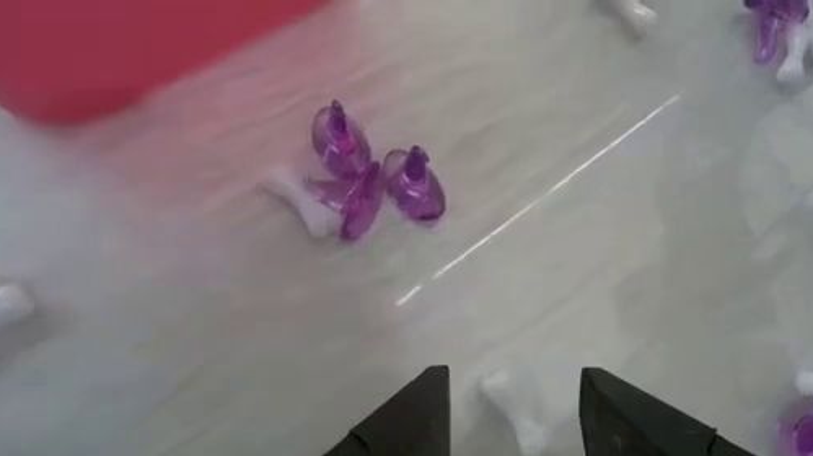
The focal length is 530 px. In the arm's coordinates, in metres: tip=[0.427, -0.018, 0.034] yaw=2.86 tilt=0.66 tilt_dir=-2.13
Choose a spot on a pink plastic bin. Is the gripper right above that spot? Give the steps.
Pink plastic bin: at (64, 57)
Going straight down, the gripper lands at: (478, 404)
Error right in the picture ≈ -0.104 m
Error up in the picture ≈ 0.074 m
Picture right, in the arm's axes = (cos(yaw), sin(yaw)) = (cos(2.86), sin(2.86)) = (-0.961, 0.278)
Picture up, in the arm's axes = (-sin(yaw), cos(yaw)) = (-0.278, -0.961)
Move = error right × picture right + error up × picture up = -0.104 × (-0.961, 0.278) + 0.074 × (-0.278, -0.961) = (0.079, -0.100) m
Target = tip + move = (0.427, -0.018) + (0.079, -0.100) = (0.506, -0.118) m
Length of the move = √(0.079² + (-0.100)²) = 0.127 m
Lined up (within 0.02 m)? 0.127 ≥ 0.02, so no
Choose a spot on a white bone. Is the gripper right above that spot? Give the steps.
White bone: at (5, 308)
Going straight down, the gripper lands at: (478, 404)
Error right in the picture ≈ -0.118 m
Error up in the picture ≈ 0.020 m
Picture right, in the arm's axes = (cos(yaw), sin(yaw)) = (cos(2.86), sin(2.86)) = (-0.961, 0.278)
Picture up, in the arm's axes = (-sin(yaw), cos(yaw)) = (-0.278, -0.961)
Move = error right × picture right + error up × picture up = -0.118 × (-0.961, 0.278) + 0.020 × (-0.278, -0.961) = (0.108, -0.052) m
Target = tip + move = (0.427, -0.018) + (0.108, -0.052) = (0.535, -0.070) m
Length of the move = √(0.108² + (-0.052)²) = 0.120 m
Lined up (within 0.02 m)? 0.120 ≥ 0.02, so no
